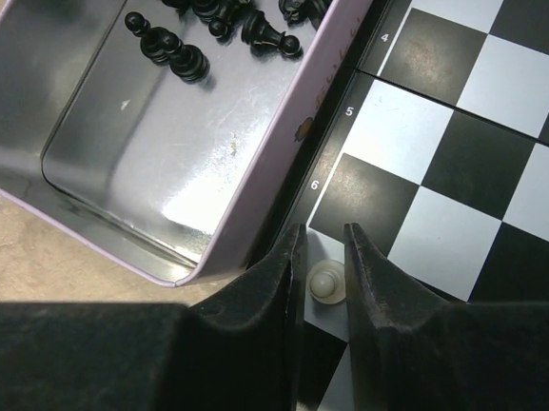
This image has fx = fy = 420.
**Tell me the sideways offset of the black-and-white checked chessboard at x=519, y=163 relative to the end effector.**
7.0 cm right.

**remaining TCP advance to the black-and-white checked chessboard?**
Approx. 1.9 cm.

